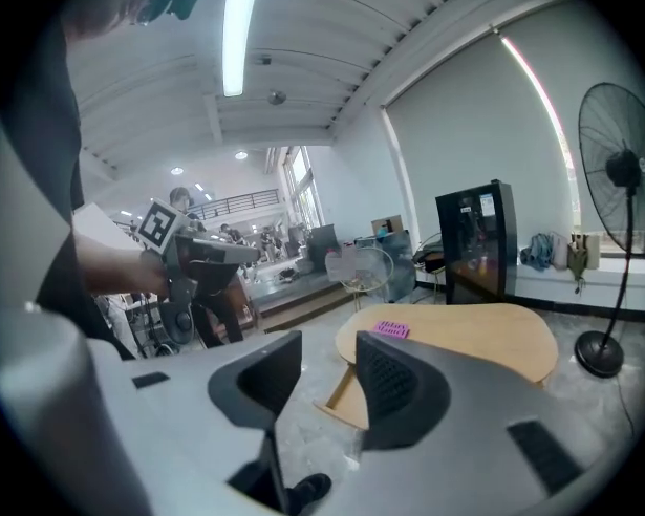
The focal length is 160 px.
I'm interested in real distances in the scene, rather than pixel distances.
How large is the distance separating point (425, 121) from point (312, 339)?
2.74m

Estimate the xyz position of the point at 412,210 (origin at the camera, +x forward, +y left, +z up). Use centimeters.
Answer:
(181.6, -116.6, 61.7)

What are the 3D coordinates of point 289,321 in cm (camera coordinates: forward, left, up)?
(181.6, 39.3, -76.4)

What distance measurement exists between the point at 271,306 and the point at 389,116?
3.13 meters

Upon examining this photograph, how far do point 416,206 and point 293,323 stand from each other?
2150mm

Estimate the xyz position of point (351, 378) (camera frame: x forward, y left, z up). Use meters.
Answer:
(0.597, -0.125, -0.534)

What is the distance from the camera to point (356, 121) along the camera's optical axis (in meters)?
1.94

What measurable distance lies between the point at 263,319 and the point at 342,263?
1.31 m

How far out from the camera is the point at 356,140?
2.09 metres

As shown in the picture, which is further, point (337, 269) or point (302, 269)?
point (302, 269)

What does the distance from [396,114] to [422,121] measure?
0.42 m

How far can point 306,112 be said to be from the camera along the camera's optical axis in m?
1.92

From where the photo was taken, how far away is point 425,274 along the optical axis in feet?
5.90

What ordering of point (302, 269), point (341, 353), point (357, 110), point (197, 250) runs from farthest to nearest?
point (302, 269) → point (357, 110) → point (341, 353) → point (197, 250)

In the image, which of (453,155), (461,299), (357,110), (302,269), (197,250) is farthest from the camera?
(302,269)

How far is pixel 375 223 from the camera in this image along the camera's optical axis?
2.31 m

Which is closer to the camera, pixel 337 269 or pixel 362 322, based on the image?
pixel 362 322

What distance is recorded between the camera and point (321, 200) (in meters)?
3.80

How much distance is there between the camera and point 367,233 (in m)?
2.58

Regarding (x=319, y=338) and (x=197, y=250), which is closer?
(x=197, y=250)

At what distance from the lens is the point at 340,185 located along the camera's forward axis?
288.2 centimetres

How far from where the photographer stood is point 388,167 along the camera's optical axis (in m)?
1.78

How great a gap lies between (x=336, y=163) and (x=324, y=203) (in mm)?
1089
